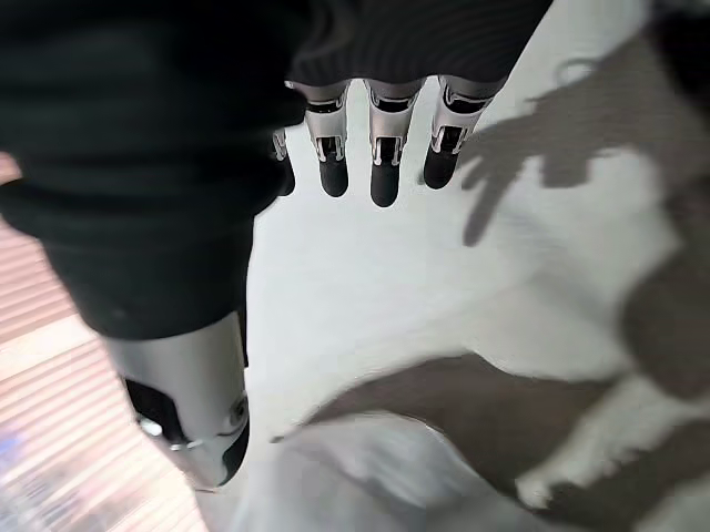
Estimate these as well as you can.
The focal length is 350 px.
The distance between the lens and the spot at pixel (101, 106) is 1.8 in.
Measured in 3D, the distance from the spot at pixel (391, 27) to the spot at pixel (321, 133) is 3.8 in.
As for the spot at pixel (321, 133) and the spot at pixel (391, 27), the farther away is the spot at pixel (321, 133).
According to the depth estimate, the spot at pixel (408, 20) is 2.6 in from the camera.
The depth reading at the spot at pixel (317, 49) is 2.7 in.
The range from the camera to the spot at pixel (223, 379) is 3.0 in.
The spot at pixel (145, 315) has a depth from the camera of 2.5 in.
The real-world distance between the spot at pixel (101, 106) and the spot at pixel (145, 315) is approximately 1.3 in.
